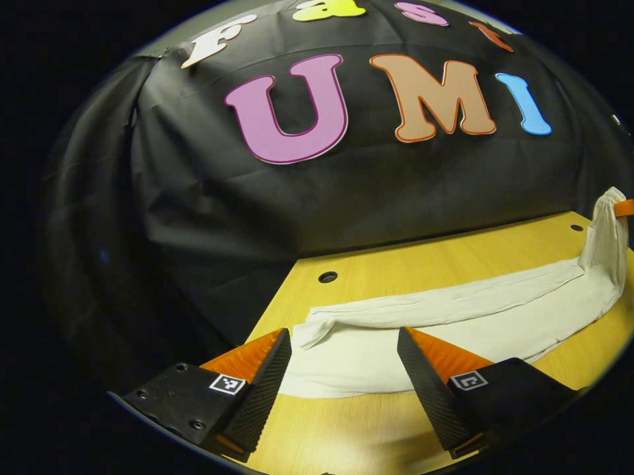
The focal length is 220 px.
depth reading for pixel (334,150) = 46 cm
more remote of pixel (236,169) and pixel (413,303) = pixel (236,169)
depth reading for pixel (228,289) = 71 cm
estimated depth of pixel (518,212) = 44 cm
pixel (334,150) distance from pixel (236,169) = 26 cm
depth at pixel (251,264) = 67 cm
